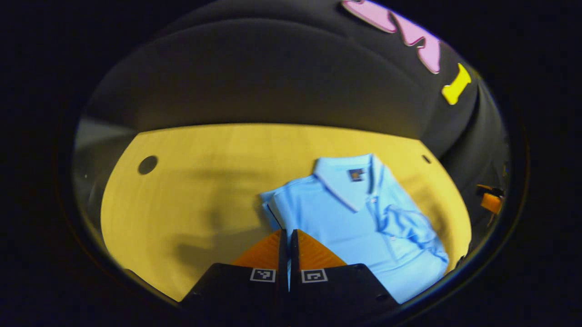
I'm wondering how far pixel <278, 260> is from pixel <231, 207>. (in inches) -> The direct distance between pixel <231, 207> and pixel <278, 260> works out to 5.2 inches.
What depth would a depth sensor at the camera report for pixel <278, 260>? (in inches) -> Pixel <278, 260> appears at a camera distance of 3.1 inches.
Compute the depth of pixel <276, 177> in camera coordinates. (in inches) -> Looking through the camera, pixel <276, 177> is about 8.9 inches away.
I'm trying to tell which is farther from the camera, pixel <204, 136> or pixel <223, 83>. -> Between pixel <204, 136> and pixel <223, 83>, the more distant from the lens is pixel <204, 136>.
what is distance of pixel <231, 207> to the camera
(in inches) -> Pixel <231, 207> appears at a camera distance of 7.4 inches.
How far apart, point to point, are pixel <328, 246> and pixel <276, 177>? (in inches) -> Measured point to point, pixel <328, 246> and pixel <276, 177> are 5.5 inches apart.
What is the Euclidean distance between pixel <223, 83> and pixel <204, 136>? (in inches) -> The distance from pixel <223, 83> to pixel <204, 136> is 5.3 inches.
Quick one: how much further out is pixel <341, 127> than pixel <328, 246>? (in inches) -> With pixel <328, 246> set to zero depth, pixel <341, 127> sits at 7.8 inches.
